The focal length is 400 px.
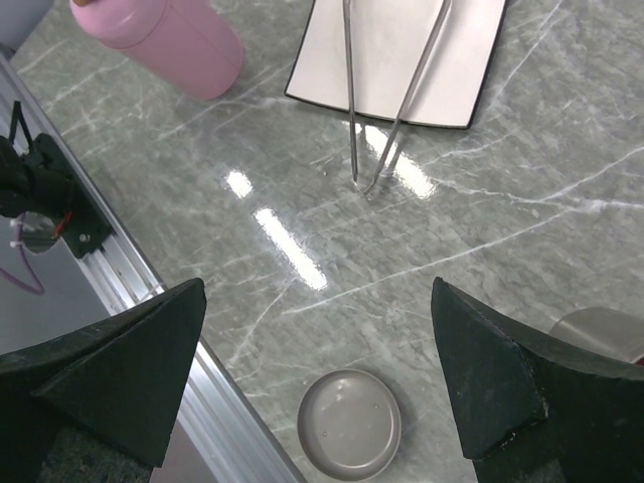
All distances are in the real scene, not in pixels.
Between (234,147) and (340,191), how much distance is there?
0.503 ft

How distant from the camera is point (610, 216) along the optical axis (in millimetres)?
385

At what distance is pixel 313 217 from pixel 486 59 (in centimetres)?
25.1

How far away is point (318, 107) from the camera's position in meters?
0.48

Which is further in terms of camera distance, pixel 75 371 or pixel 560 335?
pixel 560 335

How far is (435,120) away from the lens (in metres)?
0.41

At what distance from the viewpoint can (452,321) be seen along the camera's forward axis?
0.12 m

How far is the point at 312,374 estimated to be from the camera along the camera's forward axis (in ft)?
1.52

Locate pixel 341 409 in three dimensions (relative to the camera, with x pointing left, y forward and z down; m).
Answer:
(-0.014, 0.448, 0.193)

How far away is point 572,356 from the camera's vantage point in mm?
78

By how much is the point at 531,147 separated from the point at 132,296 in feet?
1.72

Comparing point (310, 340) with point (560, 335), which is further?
point (310, 340)

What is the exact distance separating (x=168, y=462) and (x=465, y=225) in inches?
18.59

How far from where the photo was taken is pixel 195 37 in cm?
42.2

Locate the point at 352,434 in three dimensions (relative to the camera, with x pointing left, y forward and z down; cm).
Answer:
(-2.6, 44.3, 21.9)

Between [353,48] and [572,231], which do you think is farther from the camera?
[353,48]

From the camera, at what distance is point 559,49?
405 millimetres

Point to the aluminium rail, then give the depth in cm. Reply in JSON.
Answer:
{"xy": [192, 404], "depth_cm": 50.1}
